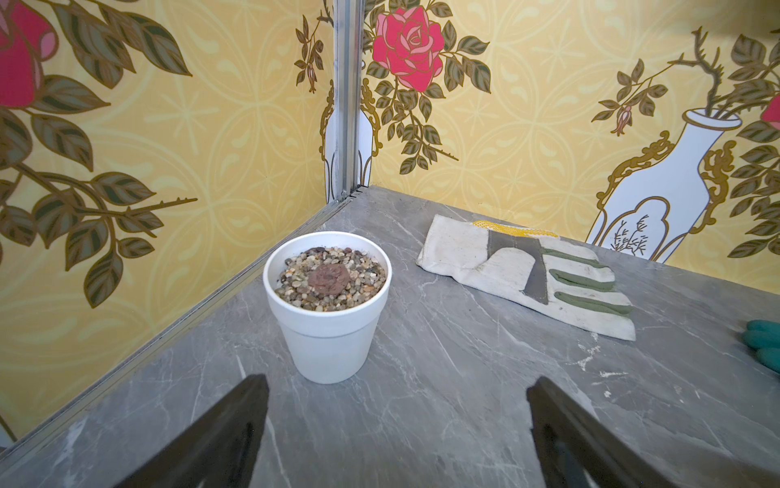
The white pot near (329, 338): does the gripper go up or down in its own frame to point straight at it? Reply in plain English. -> To aim directly at the white pot near (329, 338), the end effector must shift, in its own frame, down.
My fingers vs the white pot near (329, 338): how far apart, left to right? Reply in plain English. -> The off-center distance of the white pot near (329, 338) from the gripper centerline is 4.2 cm to the left.
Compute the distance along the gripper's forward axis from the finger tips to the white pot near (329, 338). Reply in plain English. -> To be level with the white pot near (329, 338), the gripper must still advance 7.0 cm.
